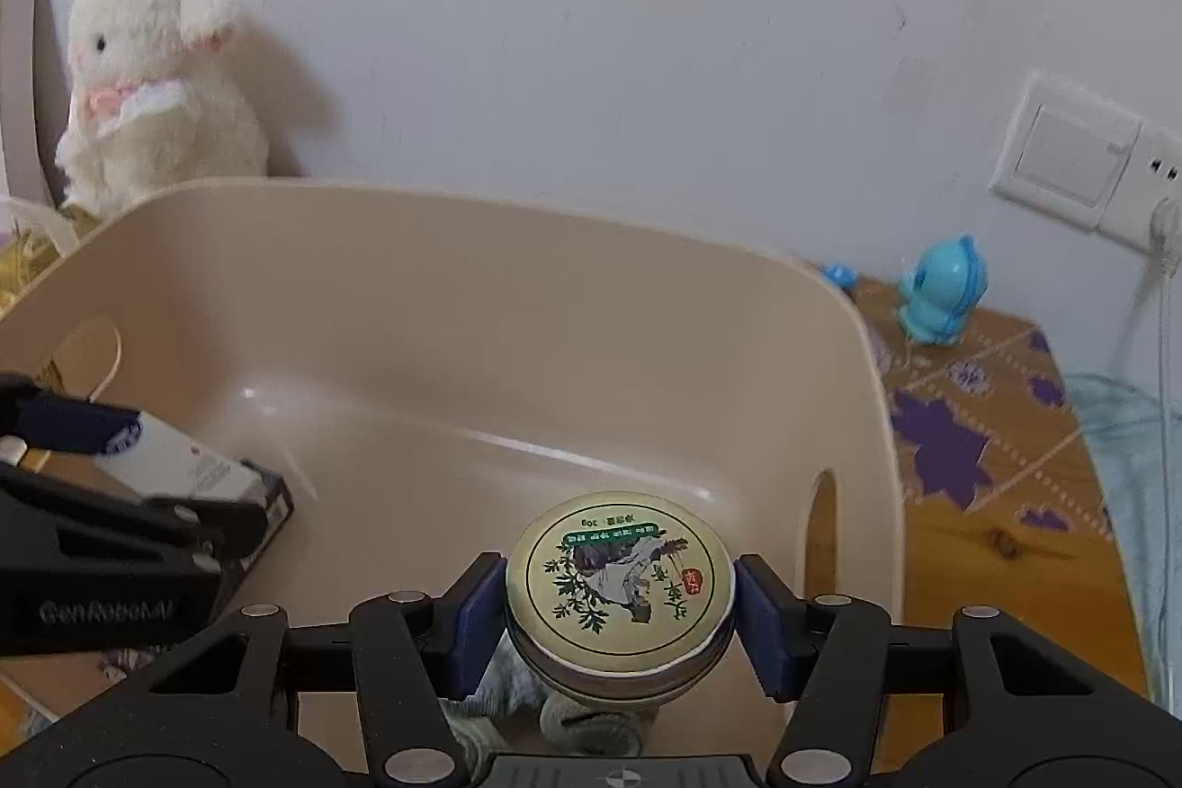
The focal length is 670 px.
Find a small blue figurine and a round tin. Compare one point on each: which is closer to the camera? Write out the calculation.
Small blue figurine: pixel (944, 288), depth: about 36.2 cm
Round tin: pixel (620, 585), depth: about 12.9 cm
Comparison: 12.9 < 36.2
Answer: round tin
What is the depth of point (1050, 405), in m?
0.366
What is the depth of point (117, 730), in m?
0.050
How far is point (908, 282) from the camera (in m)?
0.392
